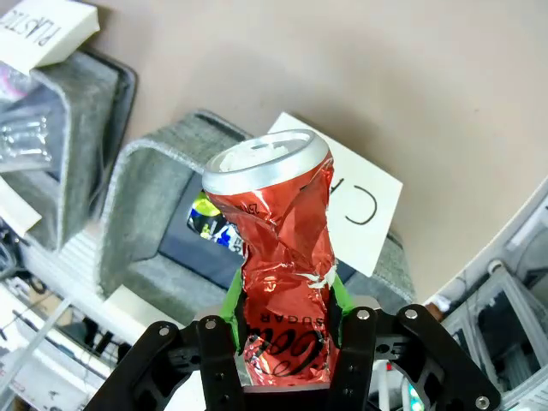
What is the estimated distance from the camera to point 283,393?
0.081 meters

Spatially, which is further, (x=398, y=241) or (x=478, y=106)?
(x=398, y=241)

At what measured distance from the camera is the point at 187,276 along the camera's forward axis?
0.340m

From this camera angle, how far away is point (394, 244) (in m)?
0.297

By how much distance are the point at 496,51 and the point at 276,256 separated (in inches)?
10.70

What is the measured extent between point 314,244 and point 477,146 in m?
0.230

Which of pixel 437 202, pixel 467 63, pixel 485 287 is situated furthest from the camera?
pixel 485 287

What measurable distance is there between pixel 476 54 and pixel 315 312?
26.0 cm

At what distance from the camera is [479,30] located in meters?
0.202

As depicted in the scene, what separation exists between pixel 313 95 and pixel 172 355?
8.89 inches

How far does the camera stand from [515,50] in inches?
7.94

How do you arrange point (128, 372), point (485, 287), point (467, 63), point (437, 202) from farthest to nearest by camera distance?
point (485, 287), point (437, 202), point (467, 63), point (128, 372)

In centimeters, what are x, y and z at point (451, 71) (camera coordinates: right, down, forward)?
(15.2, -12.3, 22.5)

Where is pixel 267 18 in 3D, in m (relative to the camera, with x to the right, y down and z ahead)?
(-0.009, -0.162, 0.227)

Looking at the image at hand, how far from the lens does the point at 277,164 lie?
111 millimetres

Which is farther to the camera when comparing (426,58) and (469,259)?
(469,259)

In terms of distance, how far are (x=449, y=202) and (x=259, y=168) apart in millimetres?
246

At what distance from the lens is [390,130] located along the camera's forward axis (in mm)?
258

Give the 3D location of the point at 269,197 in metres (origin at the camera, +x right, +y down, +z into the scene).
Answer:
(-0.003, -0.005, 0.113)

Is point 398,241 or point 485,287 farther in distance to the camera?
point 485,287

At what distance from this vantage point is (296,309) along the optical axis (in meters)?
0.121

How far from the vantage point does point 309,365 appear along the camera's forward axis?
0.119 m
